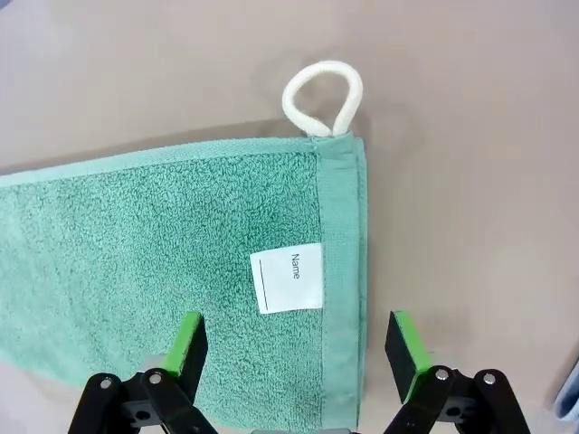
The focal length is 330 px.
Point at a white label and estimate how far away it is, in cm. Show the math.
Position in the image: (287, 278)
Endpoints: (254, 282), (323, 275)
Size in pixels = √((323 - 254)² + (282 - 275)²) = 69 px
Actual size ≈ 3.2 cm
Distance = focal length · actual size / size in pixels = 330 · 3.2 / 69 = 15.3 cm
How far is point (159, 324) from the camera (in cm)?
17.1
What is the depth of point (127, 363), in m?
0.187
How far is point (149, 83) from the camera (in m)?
0.141
